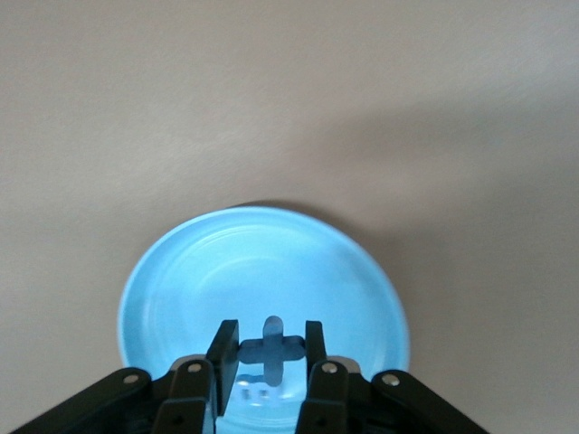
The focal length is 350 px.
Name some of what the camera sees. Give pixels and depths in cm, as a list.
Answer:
- blue plate [190, 262]: 25.3 cm
- blue cross-shaped letter [272, 347]: 14.5 cm

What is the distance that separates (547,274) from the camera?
236 mm

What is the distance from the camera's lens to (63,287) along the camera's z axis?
0.28m

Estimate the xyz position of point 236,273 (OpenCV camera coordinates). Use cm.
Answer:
(-4.0, 3.8, 25.4)

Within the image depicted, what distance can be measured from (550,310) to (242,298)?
217 millimetres

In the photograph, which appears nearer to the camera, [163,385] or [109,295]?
[163,385]

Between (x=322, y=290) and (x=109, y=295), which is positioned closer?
(x=322, y=290)

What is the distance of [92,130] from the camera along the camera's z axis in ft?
0.80

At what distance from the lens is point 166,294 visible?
0.26 m

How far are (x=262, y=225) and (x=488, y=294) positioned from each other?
164mm

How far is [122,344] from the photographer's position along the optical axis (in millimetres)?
249

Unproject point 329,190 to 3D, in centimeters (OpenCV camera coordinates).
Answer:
(2.5, -2.1, 23.8)

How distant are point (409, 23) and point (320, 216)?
13.2 cm

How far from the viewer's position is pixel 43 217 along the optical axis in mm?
264

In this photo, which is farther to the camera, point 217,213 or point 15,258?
point 15,258

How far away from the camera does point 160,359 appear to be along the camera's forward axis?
10.56 inches

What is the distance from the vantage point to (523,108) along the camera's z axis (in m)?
0.21

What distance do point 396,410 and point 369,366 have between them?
0.527ft
